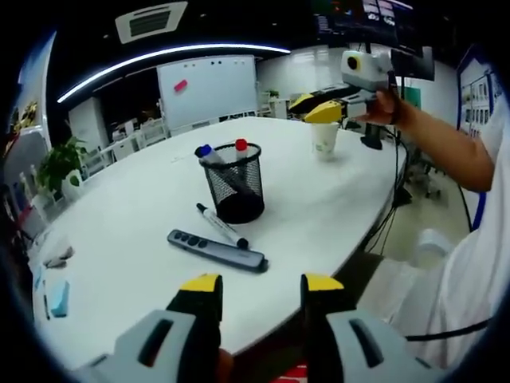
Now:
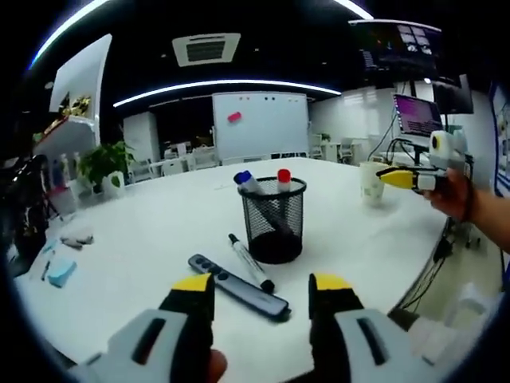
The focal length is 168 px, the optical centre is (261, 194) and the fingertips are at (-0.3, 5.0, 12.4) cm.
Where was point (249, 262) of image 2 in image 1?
[222, 226]
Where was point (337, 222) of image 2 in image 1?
[292, 177]
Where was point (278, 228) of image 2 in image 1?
[240, 191]
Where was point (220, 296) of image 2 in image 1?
[202, 261]
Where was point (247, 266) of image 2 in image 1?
[220, 230]
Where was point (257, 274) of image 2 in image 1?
[231, 234]
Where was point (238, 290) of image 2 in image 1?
[218, 253]
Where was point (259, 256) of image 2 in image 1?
[228, 218]
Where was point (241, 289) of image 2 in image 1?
[220, 251]
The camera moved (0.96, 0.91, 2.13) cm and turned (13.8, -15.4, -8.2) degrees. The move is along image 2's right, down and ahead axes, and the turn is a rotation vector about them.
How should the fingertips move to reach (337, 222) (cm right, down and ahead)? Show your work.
Same point in image 1: (292, 177)
Lens distortion: small
With the camera's turn undone = (292, 177) rotated by (-13.8, 15.4, 8.2) degrees = (342, 227)
Parallax in x = 342 - 337 = 5 px, too small to triangulate
Depth: about 29.5 cm
Right of the camera: about 14.6 cm
Down from the camera: about 5.4 cm
From the fingertips = (right, down, depth) - fingertips = (14.6, 5.4, 29.5) - (-0.3, 5.0, 12.4) = (14.9, 0.4, 17.1) cm
Between the fingers? no
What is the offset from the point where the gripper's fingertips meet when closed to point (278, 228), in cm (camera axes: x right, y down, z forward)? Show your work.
Same point in image 1: (240, 191)
Lens distortion: small
With the camera's turn undone = (240, 191) rotated by (-13.8, 15.4, 8.2) degrees = (283, 232)
Parallax in x = 283 - 278 = 5 px, too small to triangulate
Depth: about 19.3 cm
Right of the camera = (x - centre x) * depth / focal length = (278 - 261) * 19.3 / 168 = 2.0 cm
Down from the camera = (y - centre y) * depth / focal length = (228 - 194) * 19.3 / 168 = 3.9 cm
From the fingertips = (right, down, depth) - fingertips = (2.0, 3.9, 19.3) - (-0.3, 5.0, 12.4) = (2.3, -1.1, 6.9) cm
Between the fingers? no
